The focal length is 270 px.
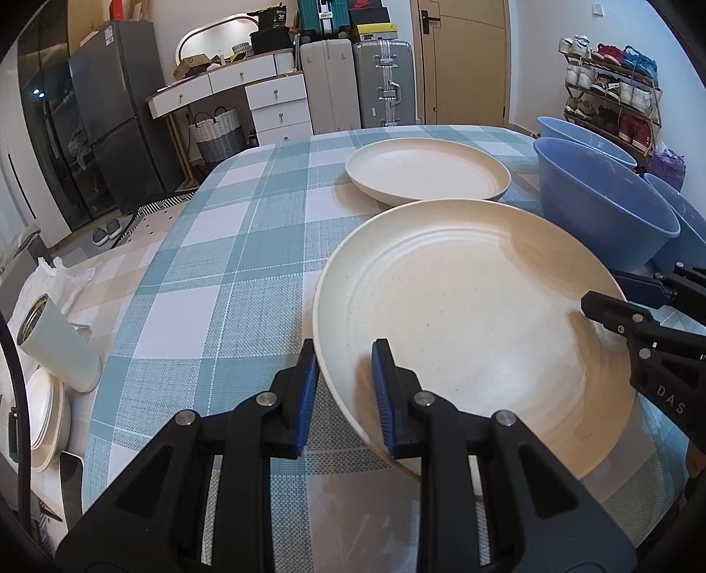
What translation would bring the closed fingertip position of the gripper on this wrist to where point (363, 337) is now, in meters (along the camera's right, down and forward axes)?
(0.011, 0.001, 0.027)

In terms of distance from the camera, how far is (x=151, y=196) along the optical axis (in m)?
1.84

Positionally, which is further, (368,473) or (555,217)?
(555,217)

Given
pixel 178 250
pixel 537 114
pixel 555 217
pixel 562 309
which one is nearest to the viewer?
pixel 562 309

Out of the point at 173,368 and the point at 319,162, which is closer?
the point at 173,368

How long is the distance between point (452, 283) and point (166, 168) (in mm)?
2479

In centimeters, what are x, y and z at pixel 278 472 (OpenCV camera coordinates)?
(-4.1, 12.0, 13.0)

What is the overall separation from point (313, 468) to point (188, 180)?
2.68 m

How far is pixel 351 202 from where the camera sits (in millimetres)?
348

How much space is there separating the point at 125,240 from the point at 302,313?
213.7 cm

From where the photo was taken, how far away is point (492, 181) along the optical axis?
32.8 centimetres

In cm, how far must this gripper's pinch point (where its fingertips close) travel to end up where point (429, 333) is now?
6.1

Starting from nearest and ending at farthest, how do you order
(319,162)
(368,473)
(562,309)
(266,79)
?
(368,473)
(562,309)
(319,162)
(266,79)

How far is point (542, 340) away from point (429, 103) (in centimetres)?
283.9

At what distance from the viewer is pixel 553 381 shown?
12.2 centimetres

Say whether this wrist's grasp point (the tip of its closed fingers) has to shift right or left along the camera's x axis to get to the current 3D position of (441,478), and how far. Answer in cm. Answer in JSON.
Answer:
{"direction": "right", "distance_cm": 2.2}

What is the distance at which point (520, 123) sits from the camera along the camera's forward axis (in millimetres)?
2211

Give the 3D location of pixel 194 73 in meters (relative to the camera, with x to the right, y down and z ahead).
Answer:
(-1.121, -1.506, 1.348)

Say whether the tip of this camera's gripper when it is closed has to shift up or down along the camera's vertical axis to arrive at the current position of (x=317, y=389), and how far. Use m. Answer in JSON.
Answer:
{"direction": "down", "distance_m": 0.041}

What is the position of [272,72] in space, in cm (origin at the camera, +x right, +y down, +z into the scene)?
(-50.7, -142.0, 143.6)

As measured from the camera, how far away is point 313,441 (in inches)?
5.69

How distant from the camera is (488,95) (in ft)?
6.92

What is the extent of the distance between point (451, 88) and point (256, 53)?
6.146 feet

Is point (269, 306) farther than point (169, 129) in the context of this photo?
No

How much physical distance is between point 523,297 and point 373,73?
6.558ft

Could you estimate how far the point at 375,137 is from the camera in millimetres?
557

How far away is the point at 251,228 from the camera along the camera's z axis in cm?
33.0
